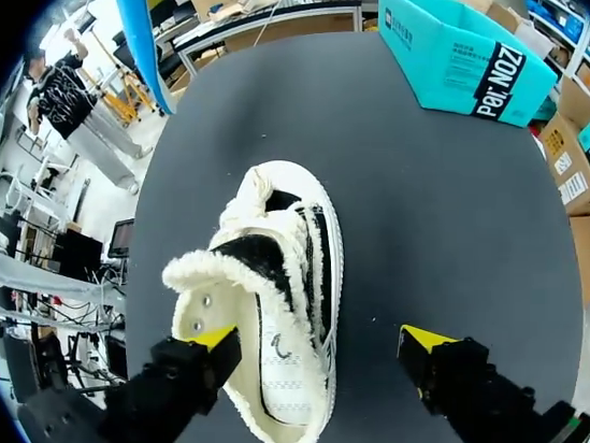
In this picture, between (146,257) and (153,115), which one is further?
(153,115)

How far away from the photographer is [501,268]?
0.534 feet

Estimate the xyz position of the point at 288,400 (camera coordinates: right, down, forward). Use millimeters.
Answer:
(-10, 154, 152)

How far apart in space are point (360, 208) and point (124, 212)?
200.8cm

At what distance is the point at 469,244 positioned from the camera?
0.183m

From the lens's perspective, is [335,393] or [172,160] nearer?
[335,393]

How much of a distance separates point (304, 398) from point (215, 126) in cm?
38.1

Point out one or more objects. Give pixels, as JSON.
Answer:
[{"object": "shoe", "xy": [271, 290]}]

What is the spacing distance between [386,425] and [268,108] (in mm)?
430

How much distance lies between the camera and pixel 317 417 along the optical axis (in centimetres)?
12.1

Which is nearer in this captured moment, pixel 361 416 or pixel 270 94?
pixel 361 416

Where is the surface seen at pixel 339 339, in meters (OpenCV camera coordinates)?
(0.038, 0.106, 0.181)

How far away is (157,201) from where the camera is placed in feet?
0.986

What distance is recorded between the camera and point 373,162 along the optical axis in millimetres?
241

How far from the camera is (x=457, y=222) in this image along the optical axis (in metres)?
0.195

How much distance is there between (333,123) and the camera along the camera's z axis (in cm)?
27.7

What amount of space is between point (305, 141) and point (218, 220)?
14.4cm

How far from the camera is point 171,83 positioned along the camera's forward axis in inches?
71.63
